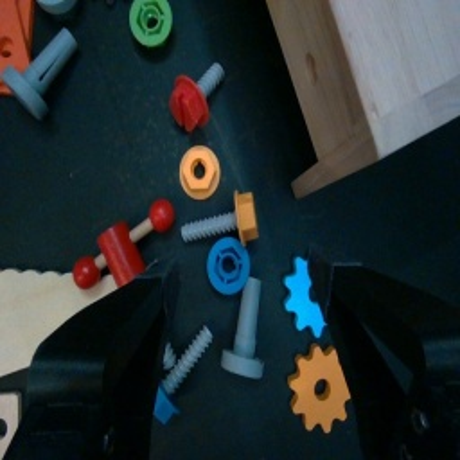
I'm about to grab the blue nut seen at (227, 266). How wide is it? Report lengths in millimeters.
Around 35 millimeters across.
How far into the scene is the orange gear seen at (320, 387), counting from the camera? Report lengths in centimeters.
That's 24.0 centimeters.
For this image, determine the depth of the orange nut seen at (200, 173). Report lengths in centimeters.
Estimated at 24.1 centimeters.
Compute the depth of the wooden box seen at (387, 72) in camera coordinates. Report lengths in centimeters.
11.6 centimeters.
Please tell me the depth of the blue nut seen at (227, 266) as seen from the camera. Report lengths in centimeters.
Roughly 23.4 centimeters from the viewpoint.
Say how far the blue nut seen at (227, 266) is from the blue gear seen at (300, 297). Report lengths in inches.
I'd say 2.5 inches.
